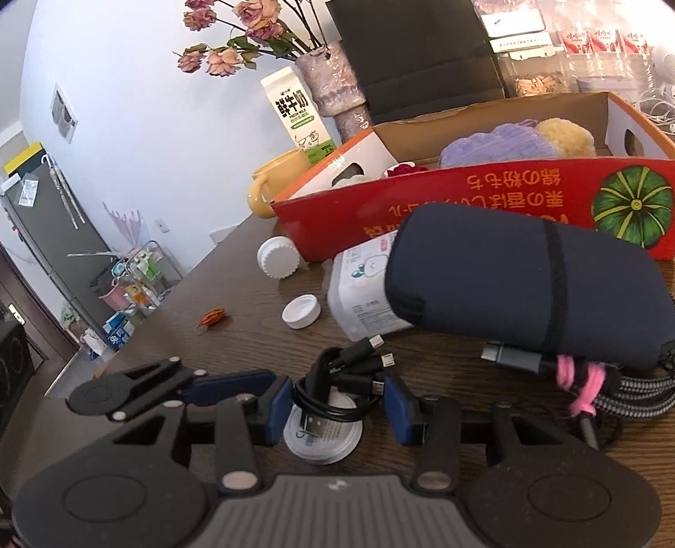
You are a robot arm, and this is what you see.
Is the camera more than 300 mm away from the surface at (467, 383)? No
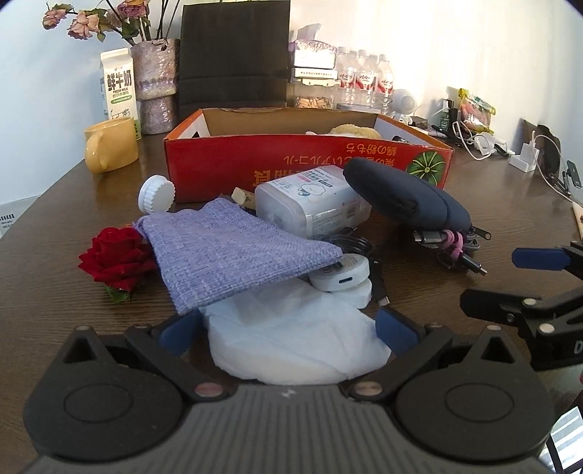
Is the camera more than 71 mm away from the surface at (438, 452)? No
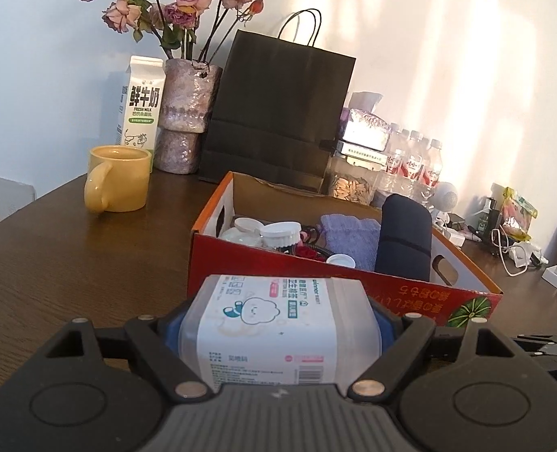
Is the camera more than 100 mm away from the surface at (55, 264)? Yes
